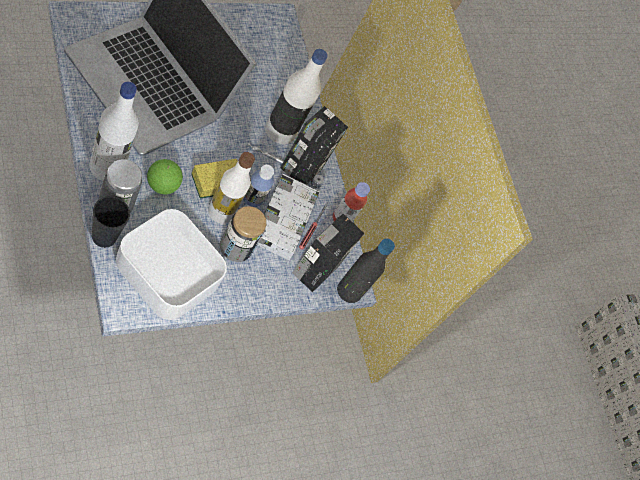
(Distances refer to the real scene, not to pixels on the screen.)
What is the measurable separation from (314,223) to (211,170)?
26.0 cm

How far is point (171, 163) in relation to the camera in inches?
87.73

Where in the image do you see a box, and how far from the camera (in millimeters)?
(313, 146), 2264 millimeters

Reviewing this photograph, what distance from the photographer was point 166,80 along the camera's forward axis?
7.839 ft

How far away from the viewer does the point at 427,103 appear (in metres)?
2.49

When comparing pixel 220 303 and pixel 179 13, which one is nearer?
pixel 220 303

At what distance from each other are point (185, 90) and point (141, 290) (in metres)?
0.53

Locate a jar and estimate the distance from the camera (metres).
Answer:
(122, 181), 2.105 metres

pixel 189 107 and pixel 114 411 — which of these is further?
pixel 114 411

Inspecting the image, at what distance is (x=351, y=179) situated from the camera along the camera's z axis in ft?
9.60

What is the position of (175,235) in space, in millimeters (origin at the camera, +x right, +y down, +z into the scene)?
(-310, -10, 2227)

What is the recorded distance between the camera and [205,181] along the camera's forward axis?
2270mm

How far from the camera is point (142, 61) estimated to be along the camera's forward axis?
2392mm

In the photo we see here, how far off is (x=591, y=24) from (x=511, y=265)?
1.15 m

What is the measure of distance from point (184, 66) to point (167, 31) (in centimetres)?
9.0

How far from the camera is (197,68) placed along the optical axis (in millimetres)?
2374

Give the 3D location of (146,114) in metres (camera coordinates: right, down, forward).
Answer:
(-0.390, -0.282, 2.331)

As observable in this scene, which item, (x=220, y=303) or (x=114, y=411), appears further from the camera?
(x=114, y=411)

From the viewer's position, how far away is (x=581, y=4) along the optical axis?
3.90 meters
